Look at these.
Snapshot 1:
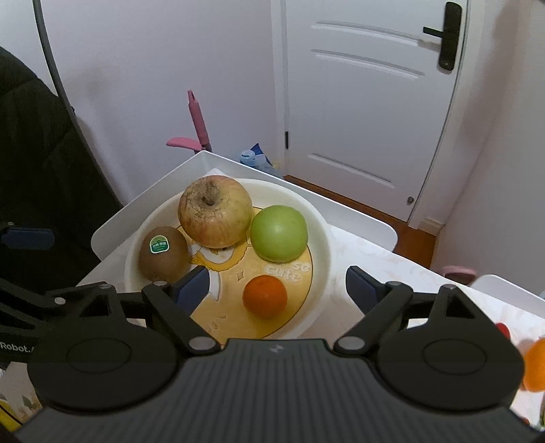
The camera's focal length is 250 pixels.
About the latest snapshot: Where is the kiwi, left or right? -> left
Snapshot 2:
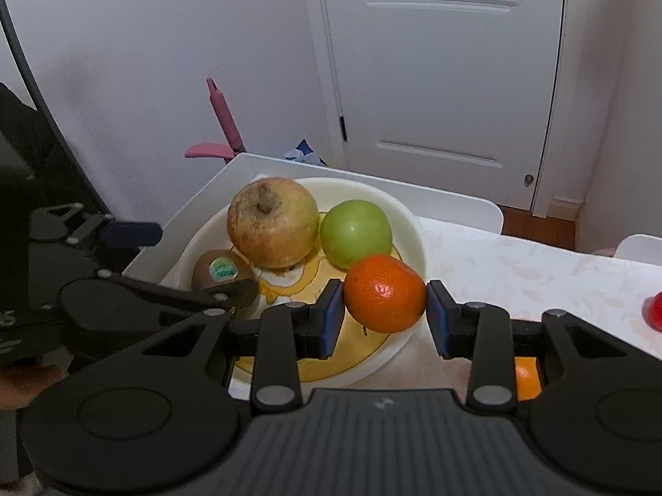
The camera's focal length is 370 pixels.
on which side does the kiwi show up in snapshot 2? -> left
